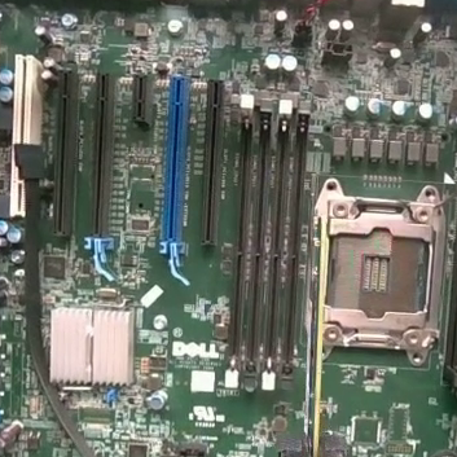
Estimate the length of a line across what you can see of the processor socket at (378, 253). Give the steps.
True span ≈ 8.4 cm
Edge pixels: (372, 347), (382, 200)
Span in pixels = sqrt((382 - 372)^2 + (347 - 200)^2) = 147 px
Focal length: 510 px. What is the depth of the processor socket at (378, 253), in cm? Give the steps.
Distance from the camera = focal length * true span / span in pixels = 510 * 8.4 / 147 = 29.1 cm
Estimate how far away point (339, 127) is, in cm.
28.7
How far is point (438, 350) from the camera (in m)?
0.297
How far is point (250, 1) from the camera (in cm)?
28.3
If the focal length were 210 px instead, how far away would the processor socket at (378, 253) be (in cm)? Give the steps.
Distance from the camera = focal length * true span / span in pixels = 210 * 8.4 / 147 = 12.0 cm
